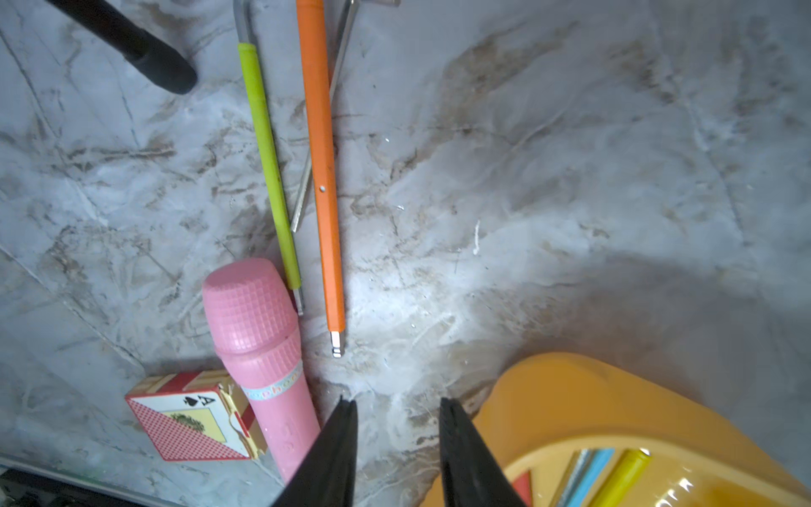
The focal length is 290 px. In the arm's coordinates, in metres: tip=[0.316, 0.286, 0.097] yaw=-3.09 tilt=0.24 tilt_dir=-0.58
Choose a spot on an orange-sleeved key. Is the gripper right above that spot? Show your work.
Orange-sleeved key: pixel (325, 205)
Going straight down, the gripper lands at: (427, 297)
Offset right in the picture ≈ -0.054 m
Offset up in the picture ≈ 0.052 m
Picture right, in the arm's axes = (cos(yaw), sin(yaw)) = (cos(-3.09), sin(-3.09)) = (-0.999, -0.052)
Picture up, in the arm's axes = (-sin(yaw), cos(yaw)) = (0.052, -0.999)
Move = offset right × picture right + offset up × picture up = -0.054 × (-0.999, -0.052) + 0.052 × (0.052, -0.999) = (0.057, -0.049) m
Target = tip + move = (0.316, 0.286) + (0.057, -0.049) = (0.373, 0.237) m
Length of the move = √(0.057² + (-0.049)²) = 0.075 m
Lined up (within 0.02 m)? 0.075 ≥ 0.02, so no
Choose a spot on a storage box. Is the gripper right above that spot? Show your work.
Storage box: pixel (192, 410)
Going straight down, the gripper lands at: (427, 297)
Offset right in the picture ≈ -0.166 m
Offset up in the picture ≈ -0.092 m
Picture right, in the arm's axes = (cos(yaw), sin(yaw)) = (cos(-3.09), sin(-3.09)) = (-0.999, -0.052)
Picture up, in the arm's axes = (-sin(yaw), cos(yaw)) = (0.052, -0.999)
Move = offset right × picture right + offset up × picture up = -0.166 × (-0.999, -0.052) + (-0.092) × (0.052, -0.999) = (0.161, 0.101) m
Target = tip + move = (0.316, 0.286) + (0.161, 0.101) = (0.477, 0.387) m
Length of the move = √(0.161² + 0.101²) = 0.190 m
Lined up (within 0.02 m)? 0.190 ≥ 0.02, so no
